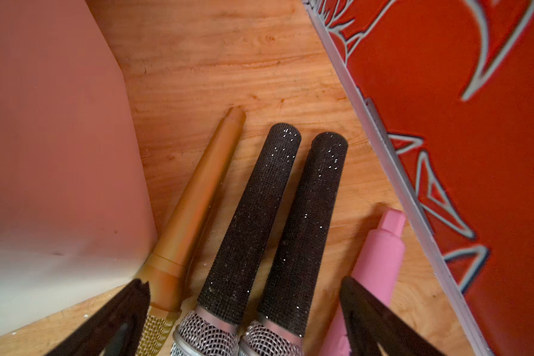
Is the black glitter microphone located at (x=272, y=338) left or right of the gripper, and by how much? Best guess: 0.9in to the right.
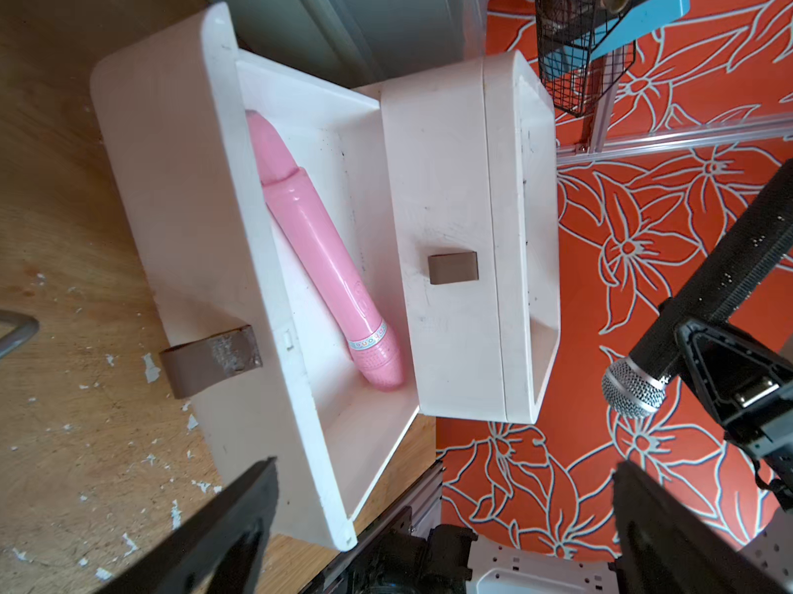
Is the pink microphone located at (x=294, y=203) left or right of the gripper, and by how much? Best guess: 3.8in to the left.
